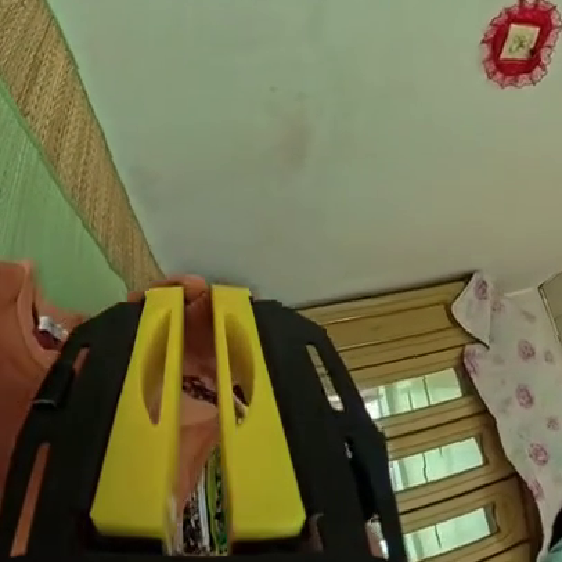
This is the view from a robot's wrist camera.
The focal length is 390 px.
farther from viewpoint point (489,507) vs point (512,331): point (512,331)
far object point (540,413) vs point (497,112): point (540,413)
point-to-point distance point (540,413)–point (446,92): 1.98 m
depth to point (345,302): 2.34 m
